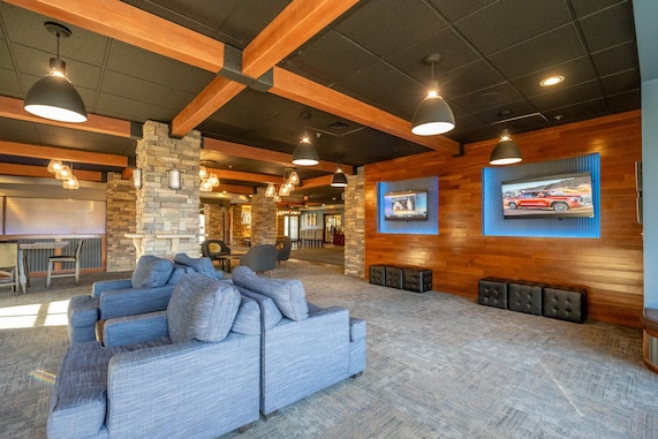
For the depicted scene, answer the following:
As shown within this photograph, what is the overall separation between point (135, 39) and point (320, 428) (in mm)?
3112

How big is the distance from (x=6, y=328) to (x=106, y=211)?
609 centimetres

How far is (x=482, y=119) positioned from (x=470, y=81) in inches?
56.1

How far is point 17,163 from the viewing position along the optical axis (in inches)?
318

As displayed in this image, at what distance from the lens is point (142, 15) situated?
2365mm

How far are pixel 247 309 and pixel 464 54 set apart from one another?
295cm

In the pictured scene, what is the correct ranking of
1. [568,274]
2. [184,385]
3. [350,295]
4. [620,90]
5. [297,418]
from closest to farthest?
[184,385] → [297,418] → [620,90] → [568,274] → [350,295]

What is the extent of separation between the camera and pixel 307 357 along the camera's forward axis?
2.27m

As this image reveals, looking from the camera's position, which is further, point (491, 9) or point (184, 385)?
point (491, 9)

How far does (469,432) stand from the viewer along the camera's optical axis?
2.00 meters

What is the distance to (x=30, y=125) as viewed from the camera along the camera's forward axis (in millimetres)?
5056

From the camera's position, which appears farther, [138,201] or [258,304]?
[138,201]

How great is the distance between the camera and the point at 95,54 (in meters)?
2.96

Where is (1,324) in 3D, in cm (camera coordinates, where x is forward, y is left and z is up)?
(408, 432, -139)

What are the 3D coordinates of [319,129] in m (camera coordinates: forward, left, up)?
(5.22, 0.15, 1.51)

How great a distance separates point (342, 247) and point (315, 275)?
34.0 feet

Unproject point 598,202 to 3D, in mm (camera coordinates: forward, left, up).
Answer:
(4571, -3962, 253)

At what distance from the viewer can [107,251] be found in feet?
29.5

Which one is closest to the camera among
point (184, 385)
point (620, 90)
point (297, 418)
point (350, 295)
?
point (184, 385)

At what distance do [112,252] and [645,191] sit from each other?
1123cm

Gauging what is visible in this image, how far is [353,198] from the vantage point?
27.9 ft

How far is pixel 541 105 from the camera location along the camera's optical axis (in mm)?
4152

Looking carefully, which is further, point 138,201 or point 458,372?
point 138,201
